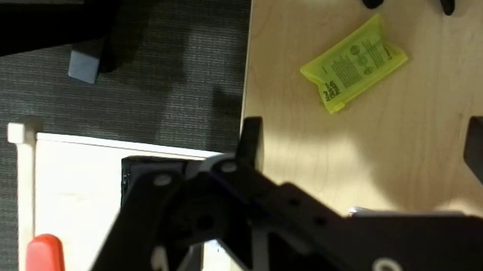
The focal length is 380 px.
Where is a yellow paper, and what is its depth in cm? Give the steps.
Position in the image: (363, 57)
Endpoints: (318, 90), (386, 42)
Apparent span = √((386 − 318)² + (90 − 42)²) = 83 px
Actual span ≈ 8.6 cm
Distance = focal length × actual span / apparent span = 380 × 8.6 / 83 = 39.4 cm
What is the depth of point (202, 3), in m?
1.158
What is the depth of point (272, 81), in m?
0.398
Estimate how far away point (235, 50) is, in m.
1.198
